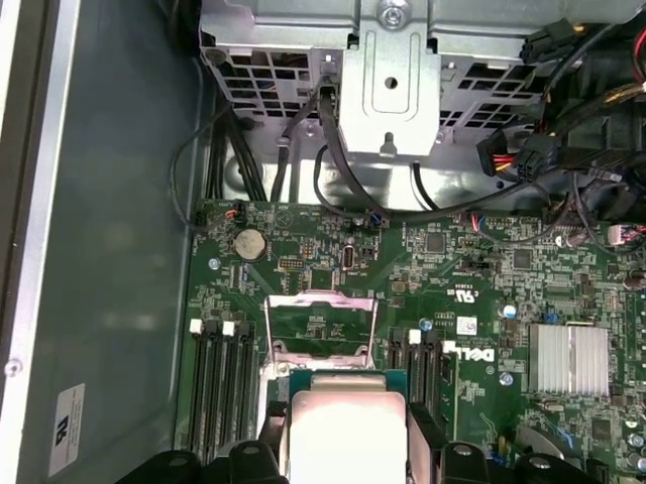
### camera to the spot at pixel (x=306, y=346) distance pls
10.2 inches

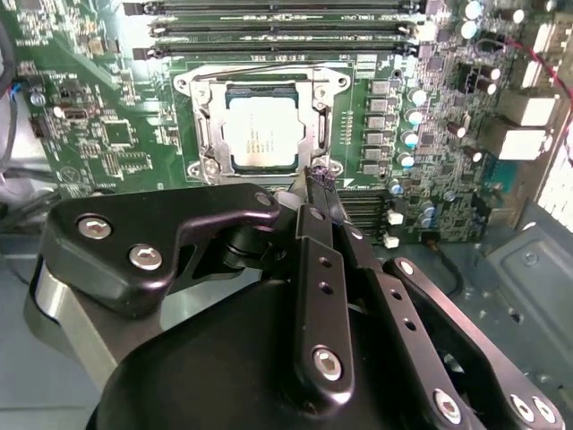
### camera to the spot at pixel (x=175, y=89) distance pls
8.2 inches

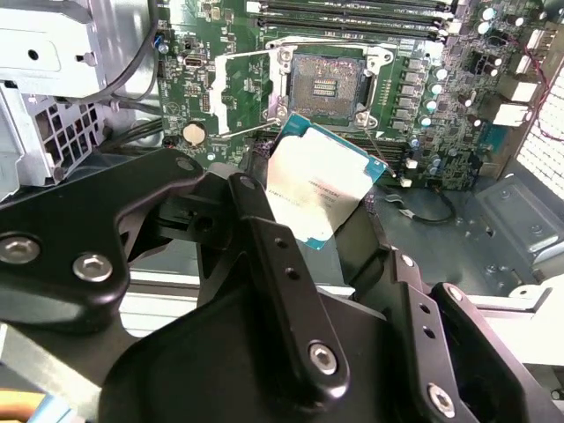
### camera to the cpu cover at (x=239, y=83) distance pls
11.6 inches

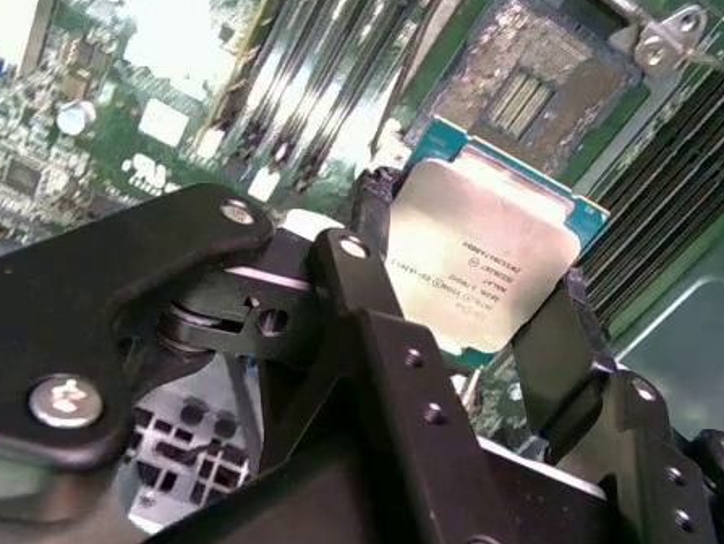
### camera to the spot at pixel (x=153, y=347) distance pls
4.0 inches

